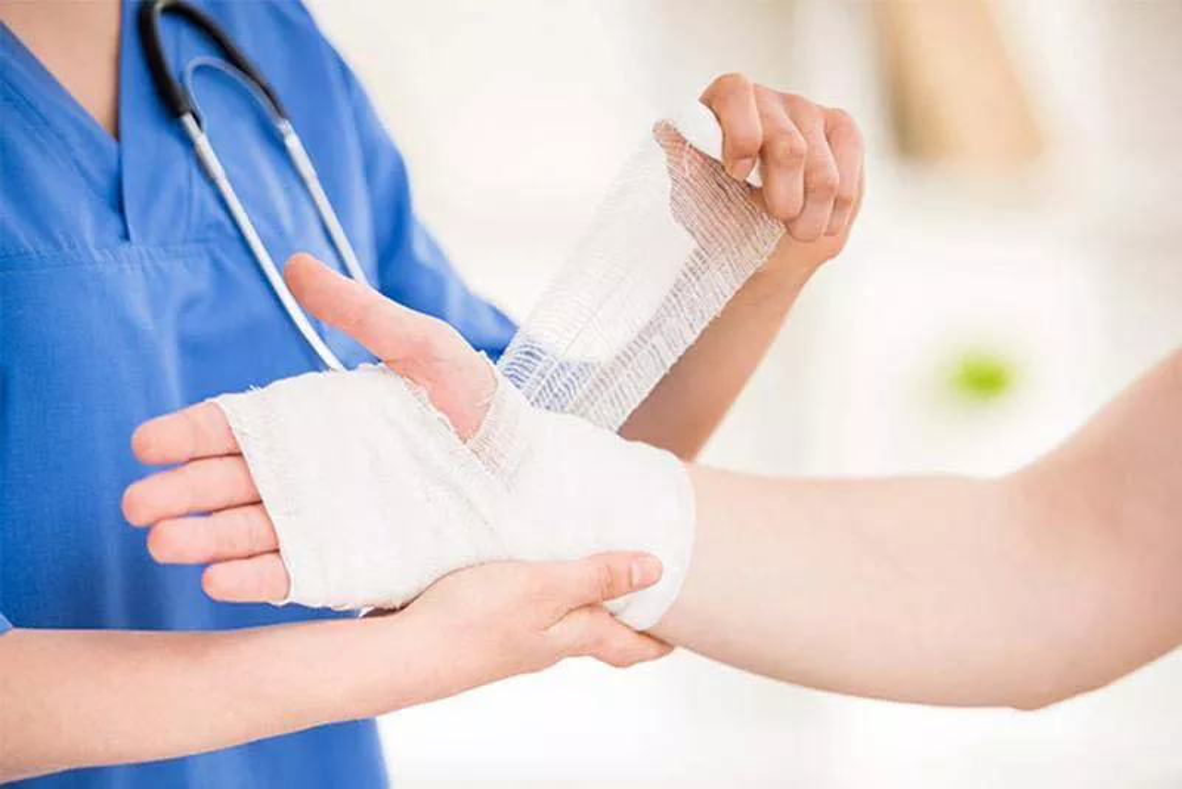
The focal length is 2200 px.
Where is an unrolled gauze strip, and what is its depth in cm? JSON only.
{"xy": [643, 277], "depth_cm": 75.0}
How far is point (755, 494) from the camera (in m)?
0.79
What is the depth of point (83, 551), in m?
0.68
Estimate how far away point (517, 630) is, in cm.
64.1
